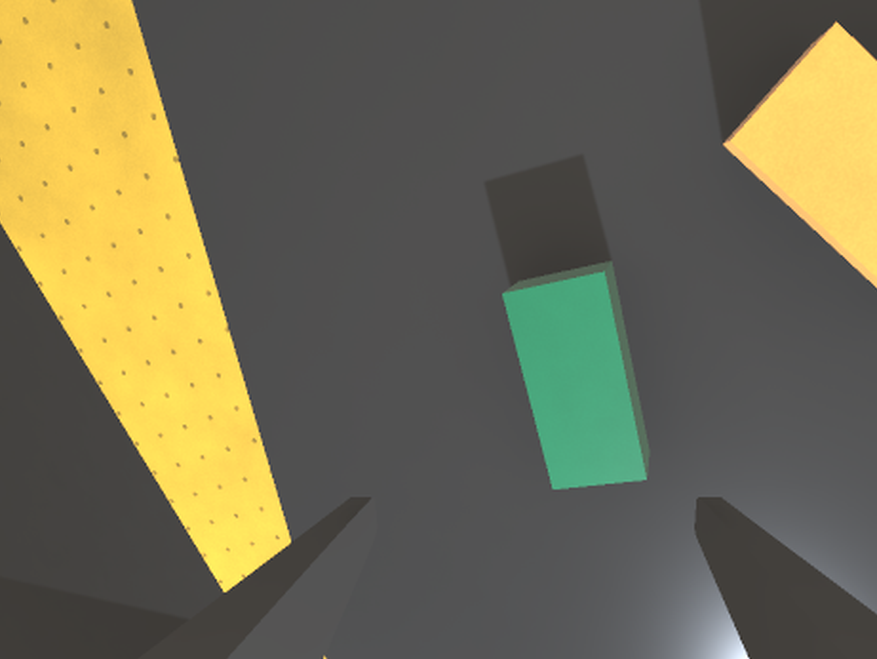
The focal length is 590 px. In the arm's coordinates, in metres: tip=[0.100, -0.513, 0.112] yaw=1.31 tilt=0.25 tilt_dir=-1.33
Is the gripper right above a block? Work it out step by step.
Block: at (579, 376)
Spot straight below the gripper: (581, 400)
Error right in the picture: about -0.001 m
Error up in the picture: about 0.008 m
Picture right, in the arm's axes = (cos(yaw), sin(yaw)) = (cos(1.31), sin(1.31)) = (0.258, 0.966)
Picture up, in the arm's axes = (-sin(yaw), cos(yaw)) = (-0.966, 0.258)
Move = error right * picture right + error up * picture up = -0.001 * (0.258, 0.966) + 0.008 * (-0.966, 0.258) = (-0.008, 0.001) m
New position = tip + move = (0.100, -0.513) + (-0.008, 0.001) = (0.092, -0.512) m
Distance to move = sqrt((-0.008)^2 + 0.001^2) = 0.008 m
Lined up (within 0.02 m)? 0.008 < 0.02, so yes
